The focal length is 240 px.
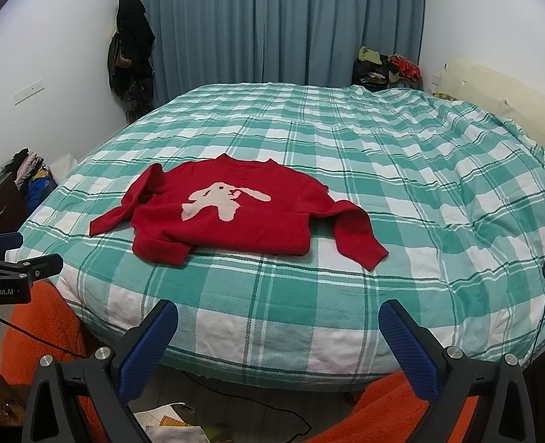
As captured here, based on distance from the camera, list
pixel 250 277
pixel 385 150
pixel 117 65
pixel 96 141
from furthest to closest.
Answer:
pixel 96 141 → pixel 117 65 → pixel 385 150 → pixel 250 277

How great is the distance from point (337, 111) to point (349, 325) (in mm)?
1044

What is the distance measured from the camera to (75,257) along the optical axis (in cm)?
36.0

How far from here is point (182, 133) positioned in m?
0.818

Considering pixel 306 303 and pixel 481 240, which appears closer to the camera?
pixel 306 303

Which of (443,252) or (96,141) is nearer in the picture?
(443,252)

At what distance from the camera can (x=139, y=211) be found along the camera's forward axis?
43.1 cm

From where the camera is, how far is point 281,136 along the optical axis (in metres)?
0.779

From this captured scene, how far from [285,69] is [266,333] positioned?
2.507 m

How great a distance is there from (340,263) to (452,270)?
9.41 inches

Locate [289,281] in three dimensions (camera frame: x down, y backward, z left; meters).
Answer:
(0.089, -0.347, -0.026)

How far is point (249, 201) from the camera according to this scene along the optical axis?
19.93 inches

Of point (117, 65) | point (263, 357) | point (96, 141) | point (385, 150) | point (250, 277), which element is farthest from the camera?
point (96, 141)

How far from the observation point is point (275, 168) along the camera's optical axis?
60.6 centimetres

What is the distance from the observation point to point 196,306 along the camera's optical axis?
0.318 meters

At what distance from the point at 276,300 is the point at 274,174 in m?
0.346

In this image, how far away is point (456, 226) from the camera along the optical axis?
451 millimetres

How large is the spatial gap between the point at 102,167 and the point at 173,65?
2266 mm

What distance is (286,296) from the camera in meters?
0.330

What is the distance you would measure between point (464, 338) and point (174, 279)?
0.486m

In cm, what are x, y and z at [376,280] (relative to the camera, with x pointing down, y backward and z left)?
(9.5, -35.4, -16.9)

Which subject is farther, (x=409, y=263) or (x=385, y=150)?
(x=385, y=150)

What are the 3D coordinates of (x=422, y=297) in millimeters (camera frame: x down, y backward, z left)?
(123, -322, -247)
